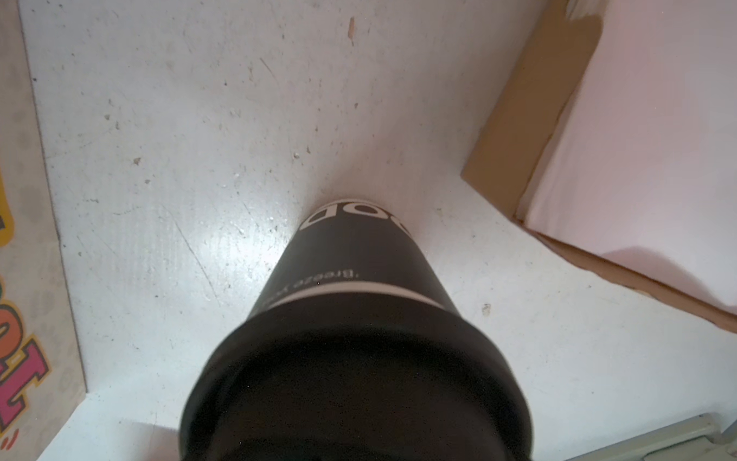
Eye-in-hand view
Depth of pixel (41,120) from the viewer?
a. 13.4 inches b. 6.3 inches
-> b.
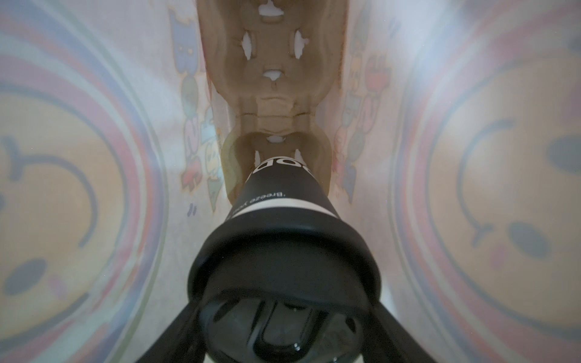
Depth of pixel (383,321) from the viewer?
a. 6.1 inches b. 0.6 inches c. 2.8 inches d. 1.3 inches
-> c.
